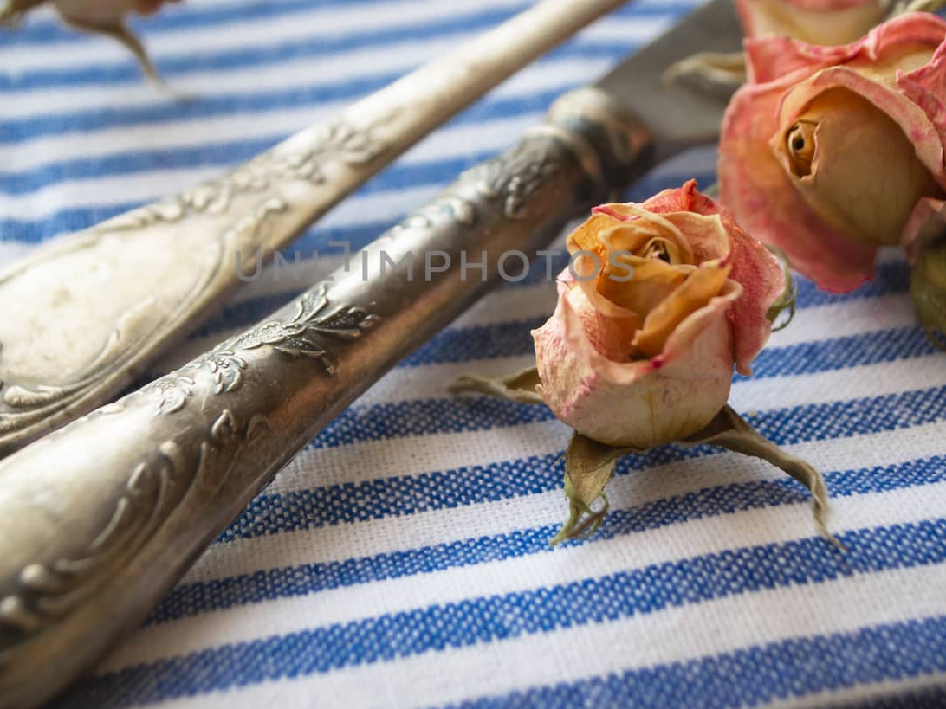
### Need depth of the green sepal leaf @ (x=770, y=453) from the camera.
19.9 cm

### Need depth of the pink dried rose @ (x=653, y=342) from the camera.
18.7 cm

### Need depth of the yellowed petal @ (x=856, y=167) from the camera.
20.6 cm

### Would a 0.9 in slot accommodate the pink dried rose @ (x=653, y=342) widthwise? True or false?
false

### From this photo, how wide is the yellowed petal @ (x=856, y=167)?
2.0 cm

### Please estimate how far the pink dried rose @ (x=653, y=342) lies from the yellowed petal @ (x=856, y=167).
4.2 cm

